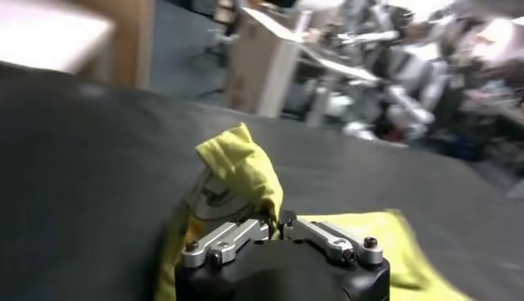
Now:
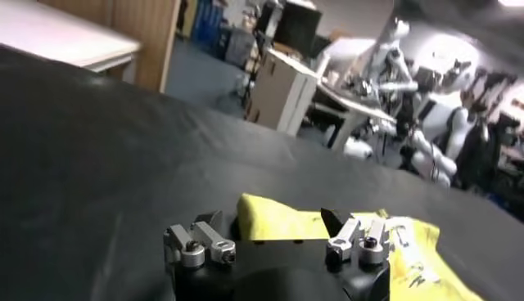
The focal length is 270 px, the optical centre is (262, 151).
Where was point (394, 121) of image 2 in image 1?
[373, 79]
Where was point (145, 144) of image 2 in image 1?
[156, 160]
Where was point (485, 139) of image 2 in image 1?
[456, 85]
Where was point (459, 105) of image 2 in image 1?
[434, 57]
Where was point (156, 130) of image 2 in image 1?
[162, 141]
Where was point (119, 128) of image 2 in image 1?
[128, 146]
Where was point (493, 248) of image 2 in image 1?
[461, 211]
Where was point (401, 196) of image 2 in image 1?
[387, 172]
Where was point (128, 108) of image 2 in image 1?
[128, 118]
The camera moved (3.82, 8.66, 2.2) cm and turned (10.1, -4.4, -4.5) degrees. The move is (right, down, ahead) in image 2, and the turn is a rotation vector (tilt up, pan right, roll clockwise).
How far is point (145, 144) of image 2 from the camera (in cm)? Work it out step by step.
Match in image 1: (156, 160)
Lens distortion: small
With the camera's turn undone = (156, 160) rotated by (-10.1, 4.4, 4.5) degrees = (175, 200)
Disparity in y = 200 - 144 = 56 px
Pixels from centre = 200 - 151 = 49 px
Depth = (focal length × move down - pixels from centre × move ahead) / disparity = (270 × 8.66 - 49 × 2.2) / 56 = (2338.2 - 107.8) / 56 = 2230.4 / 56 = 39.8 cm
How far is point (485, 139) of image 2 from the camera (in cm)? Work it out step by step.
Match in image 1: (456, 85)
Lens distortion: small
With the camera's turn undone = (456, 85) rotated by (-10.1, 4.4, 4.5) degrees = (487, 148)
Disparity in y = 148 - 139 = 9 px, too small to triangulate
Depth ≈ 209.5 cm
